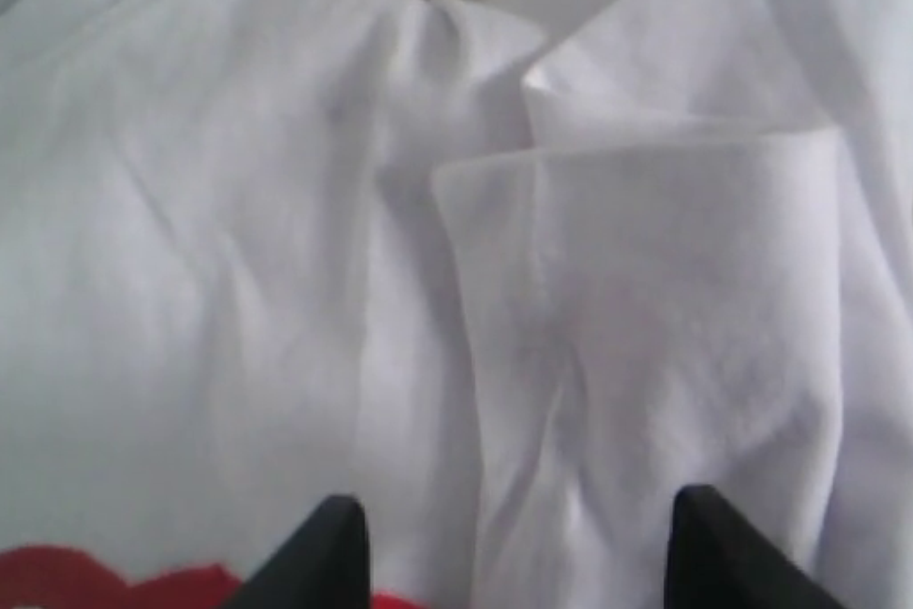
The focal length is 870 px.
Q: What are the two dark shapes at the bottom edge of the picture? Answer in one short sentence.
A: They look like the fingers of the gripper.
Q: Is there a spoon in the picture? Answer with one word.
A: No
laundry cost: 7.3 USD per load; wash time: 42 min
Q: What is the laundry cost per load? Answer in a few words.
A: 7.3 USD per load
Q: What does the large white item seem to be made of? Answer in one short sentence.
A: It seems to be made of soft fabric.
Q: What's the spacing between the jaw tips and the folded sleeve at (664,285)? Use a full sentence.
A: The gap between the jaw tips and the folded sleeve at (664,285) is about 5.4 cm.
